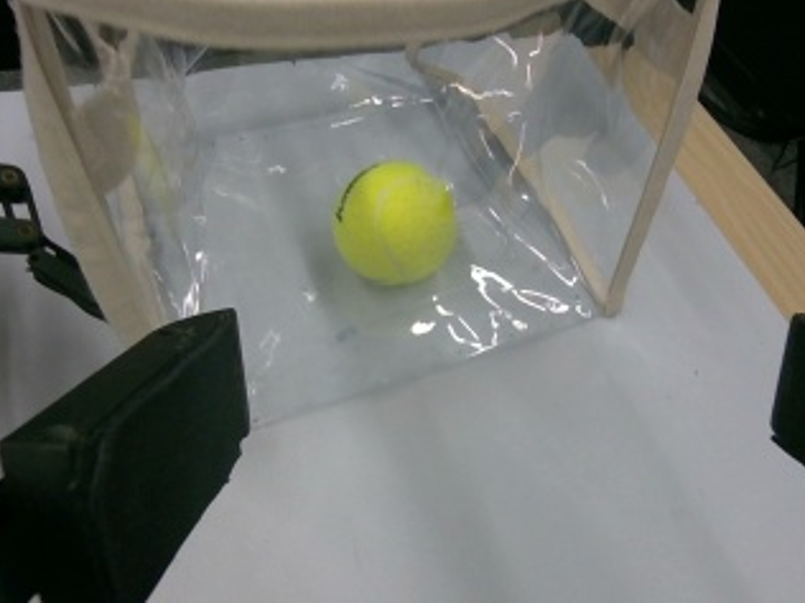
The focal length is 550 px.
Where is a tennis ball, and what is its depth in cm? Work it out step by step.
Position in the image: (393, 220)
Edge pixels: (394, 161), (394, 283)
Size in pixels = 283 − 161 = 122 px
Real size ≈ 6.5 cm
Depth = focal length × real size ÷ size in pixels = 550 × 6.5 ÷ 122 = 29.3 cm
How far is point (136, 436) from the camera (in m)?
0.061
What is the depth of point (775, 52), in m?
1.367
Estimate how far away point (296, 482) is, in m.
0.260
